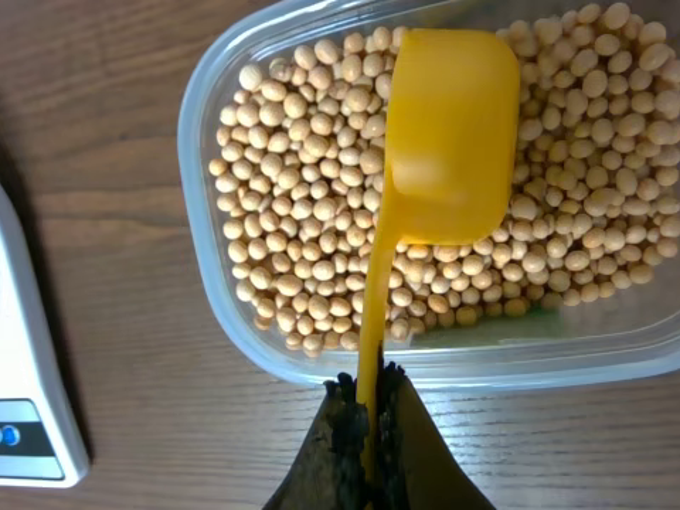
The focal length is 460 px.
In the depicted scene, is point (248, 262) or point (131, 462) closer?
point (248, 262)

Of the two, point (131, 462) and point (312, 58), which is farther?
point (131, 462)

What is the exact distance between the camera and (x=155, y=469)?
27.0 centimetres

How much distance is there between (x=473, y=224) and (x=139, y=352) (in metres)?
0.210

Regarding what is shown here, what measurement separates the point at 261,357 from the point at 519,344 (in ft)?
0.260

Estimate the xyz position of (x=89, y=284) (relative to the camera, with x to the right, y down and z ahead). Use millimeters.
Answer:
(-139, 16, 259)

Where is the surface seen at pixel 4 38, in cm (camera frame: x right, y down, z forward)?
(-17.8, -11.5, 24.7)

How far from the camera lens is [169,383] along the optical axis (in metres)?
0.256

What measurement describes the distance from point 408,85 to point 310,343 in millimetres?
82

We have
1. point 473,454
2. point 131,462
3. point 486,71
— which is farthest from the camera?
point 131,462

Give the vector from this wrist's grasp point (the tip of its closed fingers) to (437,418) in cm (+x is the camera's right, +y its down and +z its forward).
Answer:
(4.3, 4.2, 11.9)

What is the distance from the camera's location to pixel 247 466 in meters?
0.251

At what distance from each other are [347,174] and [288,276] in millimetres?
38

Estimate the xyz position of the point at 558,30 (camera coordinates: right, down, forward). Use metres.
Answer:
(0.063, -0.065, 0.129)

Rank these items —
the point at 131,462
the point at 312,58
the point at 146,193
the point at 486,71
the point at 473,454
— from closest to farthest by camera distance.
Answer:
the point at 486,71 < the point at 312,58 < the point at 473,454 < the point at 146,193 < the point at 131,462

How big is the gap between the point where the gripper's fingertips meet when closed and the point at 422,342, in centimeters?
5.5

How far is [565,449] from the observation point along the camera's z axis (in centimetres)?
19.9

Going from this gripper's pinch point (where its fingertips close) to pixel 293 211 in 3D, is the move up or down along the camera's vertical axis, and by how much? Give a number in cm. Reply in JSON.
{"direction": "up", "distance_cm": 4.8}

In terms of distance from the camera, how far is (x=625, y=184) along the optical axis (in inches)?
5.32

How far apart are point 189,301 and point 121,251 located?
0.154ft

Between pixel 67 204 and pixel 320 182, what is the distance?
179 mm

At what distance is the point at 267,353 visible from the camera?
147 mm

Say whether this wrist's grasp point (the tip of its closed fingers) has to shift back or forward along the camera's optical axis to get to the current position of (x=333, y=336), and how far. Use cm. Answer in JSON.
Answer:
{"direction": "forward", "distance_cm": 5.3}

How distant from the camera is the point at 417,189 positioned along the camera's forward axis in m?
0.118

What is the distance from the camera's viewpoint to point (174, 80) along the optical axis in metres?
0.223

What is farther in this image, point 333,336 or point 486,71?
point 333,336

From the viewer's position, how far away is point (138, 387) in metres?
0.262
